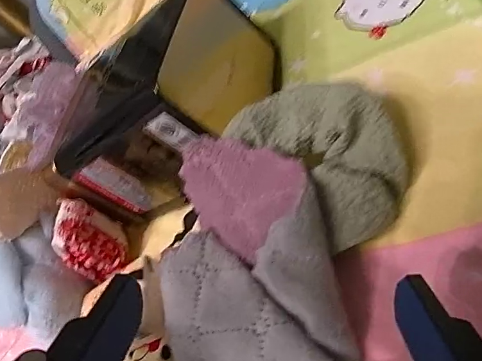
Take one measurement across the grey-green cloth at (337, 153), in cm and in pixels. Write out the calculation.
Actual size ≈ 8.0 cm
Opposite edges: (278, 92), (397, 215)
Size in pixels = sqrt((397 - 278)^2 + (215 - 92)^2) = 171 px
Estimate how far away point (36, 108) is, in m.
0.27
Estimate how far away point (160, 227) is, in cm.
28.0
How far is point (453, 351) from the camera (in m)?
0.08
